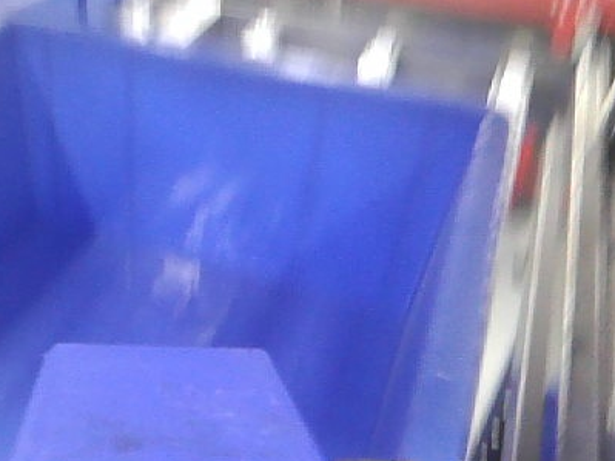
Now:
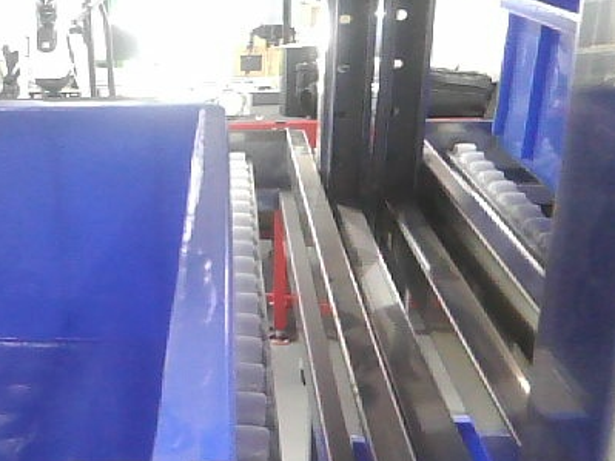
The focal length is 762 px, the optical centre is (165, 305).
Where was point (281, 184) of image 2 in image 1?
[555, 100]
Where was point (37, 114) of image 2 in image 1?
[311, 91]
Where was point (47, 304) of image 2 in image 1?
[277, 253]
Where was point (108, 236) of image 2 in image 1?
[351, 211]
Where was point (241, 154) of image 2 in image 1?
[518, 61]
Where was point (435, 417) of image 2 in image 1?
out of view
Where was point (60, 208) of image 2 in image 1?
[312, 177]
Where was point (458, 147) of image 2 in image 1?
out of view
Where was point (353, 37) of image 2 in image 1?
out of view
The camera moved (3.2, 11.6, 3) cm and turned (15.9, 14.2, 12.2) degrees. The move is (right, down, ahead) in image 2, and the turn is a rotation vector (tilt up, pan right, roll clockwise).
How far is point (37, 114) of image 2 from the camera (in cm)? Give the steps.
In image 1: (311, 91)
Lens distortion: small
With the camera's turn undone = (311, 91) rotated by (-15.9, -14.2, -12.2) degrees = (95, 304)
Disparity in y = 304 − 114 = 190 px
Pixels from centre = 304 − 305 = -1 px
Depth = (focal length × move down − pixels from centre × move ahead) ÷ disparity = (762 × 11.6 − (-1) × 3) ÷ 190 = (8839.2 − (-3)) ÷ 190 = 8842.2 ÷ 190 = 46.5 cm
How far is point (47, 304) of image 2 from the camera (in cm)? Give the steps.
In image 1: (277, 253)
Lens distortion: small
With the camera's turn undone = (277, 253) rotated by (-15.9, -14.2, -12.2) degrees = (97, 464)
Disparity in y = 464 − 304 = 160 px
Pixels from centre = 464 − 305 = 159 px
Depth = (focal length × move down − pixels from centre × move ahead) ÷ disparity = (762 × 11.6 − 159 × 3) ÷ 160 = (8839.2 − 477) ÷ 160 = 8362.2 ÷ 160 = 52.3 cm
